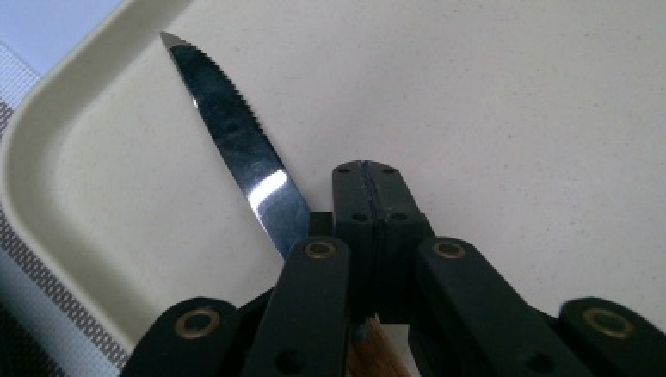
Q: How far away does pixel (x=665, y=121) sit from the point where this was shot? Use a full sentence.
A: Pixel (x=665, y=121) is at a depth of 113 millimetres.
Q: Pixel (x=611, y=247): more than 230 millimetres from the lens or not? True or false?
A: False.
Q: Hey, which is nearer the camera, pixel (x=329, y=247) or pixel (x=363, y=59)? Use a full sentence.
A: Of pixel (x=329, y=247) and pixel (x=363, y=59), the lower depth value goes to pixel (x=329, y=247).
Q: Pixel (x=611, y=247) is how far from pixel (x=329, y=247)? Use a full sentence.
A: The 3D distance between pixel (x=329, y=247) and pixel (x=611, y=247) comes to 88 millimetres.
